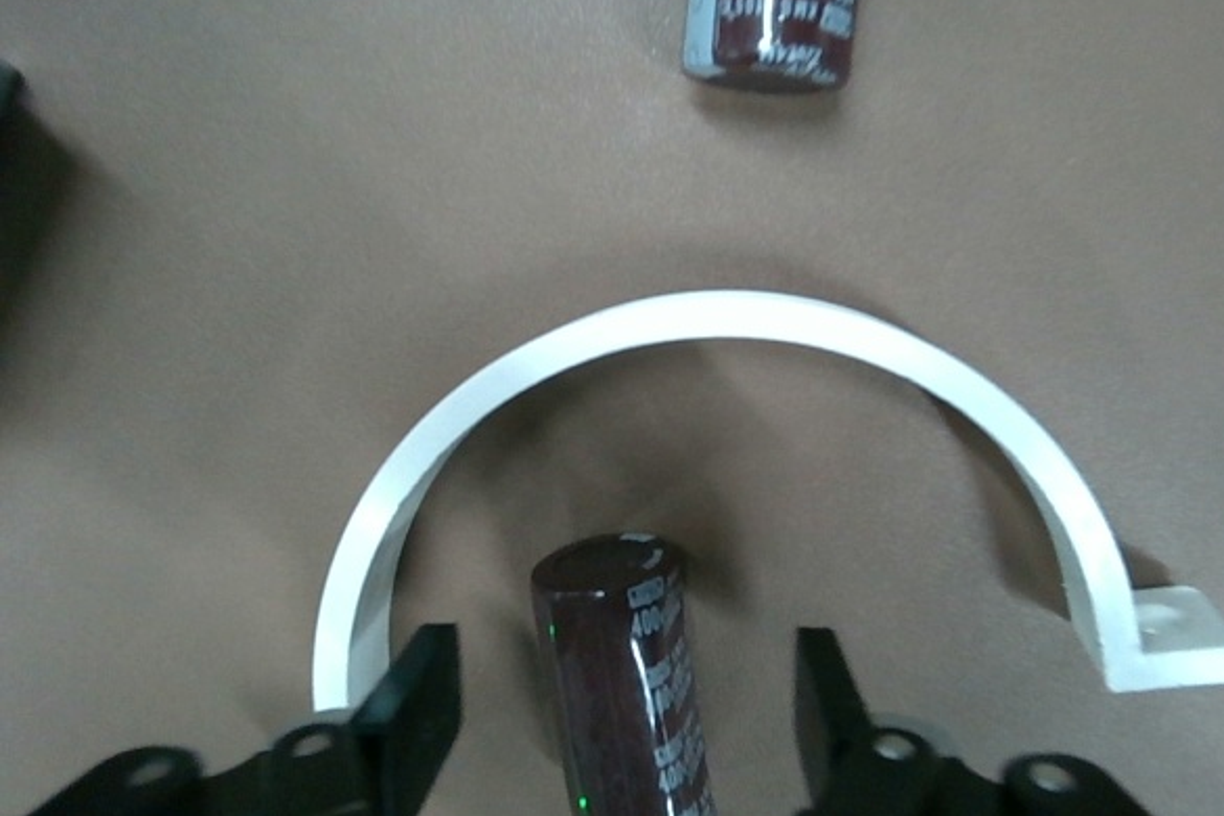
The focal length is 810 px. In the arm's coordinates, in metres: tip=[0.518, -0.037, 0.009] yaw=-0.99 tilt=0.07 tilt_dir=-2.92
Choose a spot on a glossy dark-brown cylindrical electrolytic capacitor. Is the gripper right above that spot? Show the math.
Glossy dark-brown cylindrical electrolytic capacitor: at (607, 593)
Where the gripper would land: (625, 689)
Gap right in the picture ≈ -0.002 m
Gap up in the picture ≈ 0.024 m
Picture right, in the arm's axes = (cos(yaw), sin(yaw)) = (cos(-0.99), sin(-0.99)) = (0.549, -0.836)
Picture up, in the arm's axes = (-sin(yaw), cos(yaw)) = (0.836, 0.549)
Move = gap right · picture right + gap up · picture up = -0.002 · (0.549, -0.836) + 0.024 · (0.836, 0.549) = (0.019, 0.015) m
New position = tip + move = (0.518, -0.037) + (0.019, 0.015) = (0.537, -0.022) m
Length of the move = √(0.019² + 0.015²) = 0.024 m
Lined up (within 0.02 m)? 0.024 ≥ 0.02, so no
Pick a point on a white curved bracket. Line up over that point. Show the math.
White curved bracket: at (1160, 637)
Where the gripper would land: (625, 689)
Gap right in the picture ≈ 0.104 m
Gap up in the picture ≈ 0.012 m
Picture right, in the arm's axes = (cos(yaw), sin(yaw)) = (cos(-0.99), sin(-0.99)) = (0.549, -0.836)
Picture up, in the arm's axes = (-sin(yaw), cos(yaw)) = (0.836, 0.549)
Move = gap right · picture right + gap up · picture up = 0.104 · (0.549, -0.836) + 0.012 · (0.836, 0.549) = (0.067, -0.080) m
New position = tip + move = (0.518, -0.037) + (0.067, -0.080) = (0.585, -0.117) m
Length of the move = √(0.067² + (-0.080)²) = 0.104 m
Lined up to begin with (within 0.02 m)? 0.104 ≥ 0.02, so no
